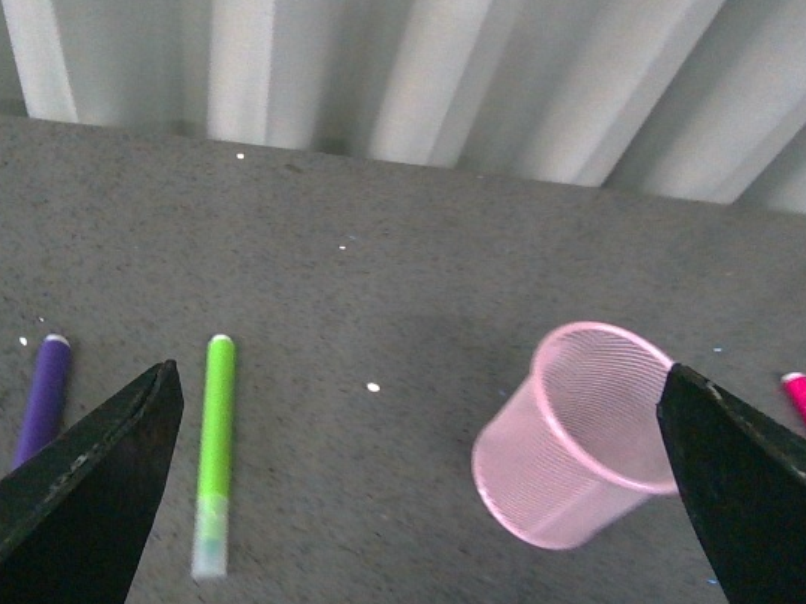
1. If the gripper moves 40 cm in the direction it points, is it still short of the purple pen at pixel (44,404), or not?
no
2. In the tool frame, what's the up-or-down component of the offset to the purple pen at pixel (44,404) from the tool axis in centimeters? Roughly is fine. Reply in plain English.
Nudge it 15 cm down.
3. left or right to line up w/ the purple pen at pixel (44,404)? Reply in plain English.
Left, no doubt.
